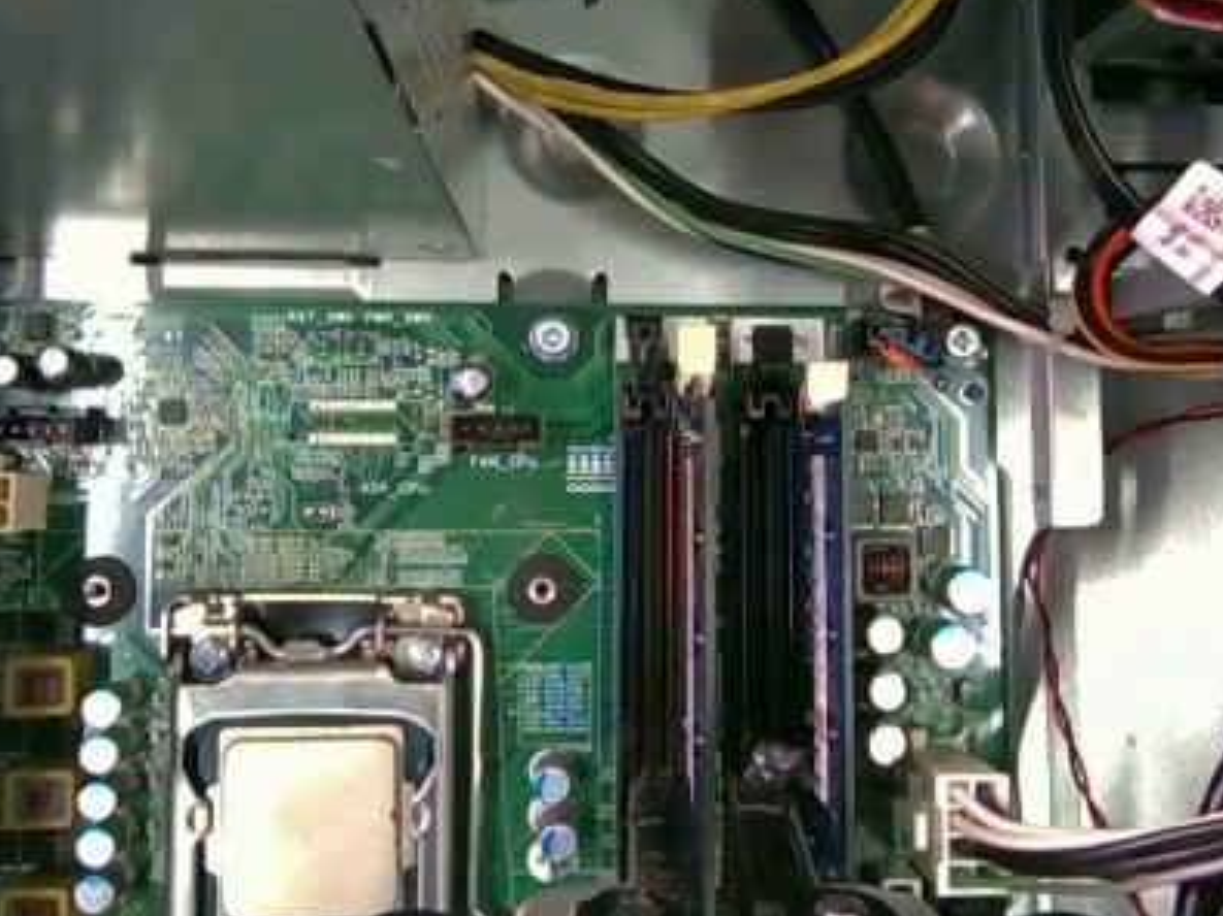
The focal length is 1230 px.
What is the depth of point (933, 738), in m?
0.205
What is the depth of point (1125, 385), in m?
0.234
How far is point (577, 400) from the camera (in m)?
0.215
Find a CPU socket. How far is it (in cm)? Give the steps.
Pixel: (326, 710)
Opposite edges: (173, 798), (479, 795)
Size in the image = sqrt((479 - 173)^2 + (798 - 795)^2) = 306 px
Actual size ≈ 5.0 cm
Depth = focal length * actual size / size in the image = 1230 * 5.0 / 306 = 20.1 cm
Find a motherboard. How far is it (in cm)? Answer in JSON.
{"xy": [134, 648], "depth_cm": 20.6}
